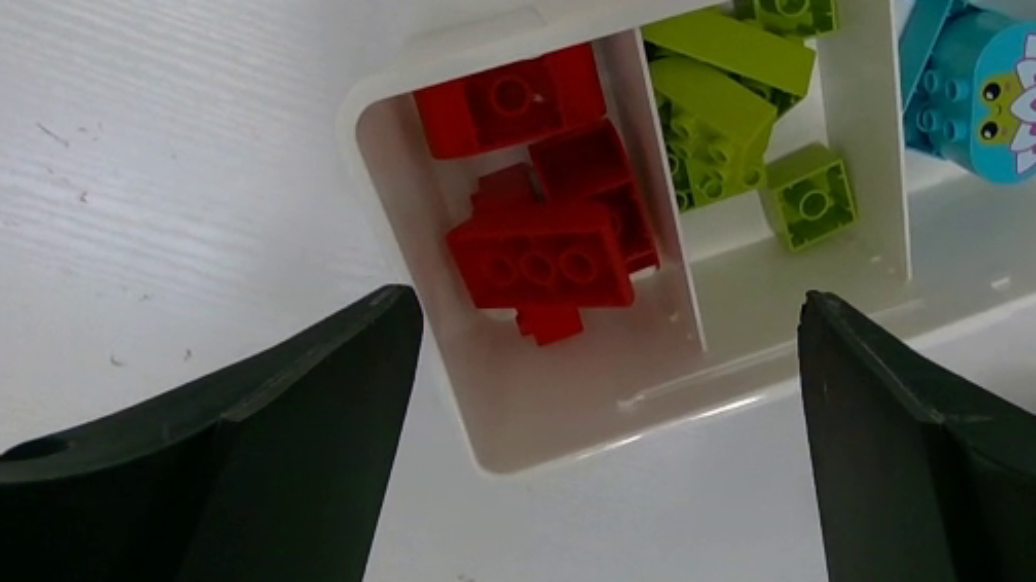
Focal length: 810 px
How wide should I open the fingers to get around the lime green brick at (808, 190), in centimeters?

Approximately 3.5 centimeters.

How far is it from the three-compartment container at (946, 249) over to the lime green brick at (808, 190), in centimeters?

Best guess: 6.2 centimeters.

